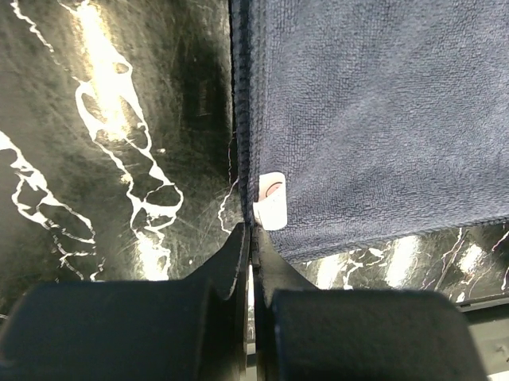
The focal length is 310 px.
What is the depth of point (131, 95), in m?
0.125
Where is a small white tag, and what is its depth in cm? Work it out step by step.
Position in the image: (271, 216)
Opposite edges: (253, 202), (285, 200)
Span in the image = sqrt((285 - 253)^2 + (202 - 200)^2) = 32 px
Physical span ≈ 1.6 cm
Depth = focal length * physical span / span in the image = 310 * 1.6 / 32 = 15.5 cm
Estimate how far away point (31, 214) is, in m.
0.144
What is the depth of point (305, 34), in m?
0.121
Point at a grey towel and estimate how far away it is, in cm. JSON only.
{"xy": [374, 101], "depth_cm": 13.7}
